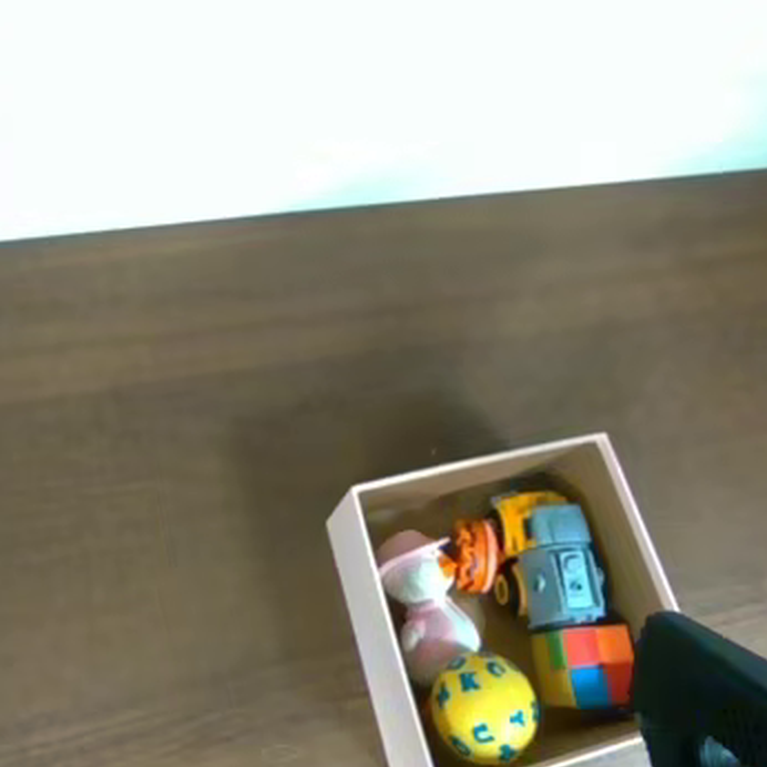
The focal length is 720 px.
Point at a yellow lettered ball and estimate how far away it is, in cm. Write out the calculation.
Pixel: (482, 694)
Opposite edges: (448, 745), (520, 673)
Size in pixels = √((520 - 448)² + (745 - 673)²) = 102 px
Real size ≈ 6.2 cm
Depth = focal length · real size / size in pixels = 720 · 6.2 / 102 = 43.8 cm
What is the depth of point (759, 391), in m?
0.647
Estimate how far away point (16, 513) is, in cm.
53.2
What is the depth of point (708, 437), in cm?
62.3
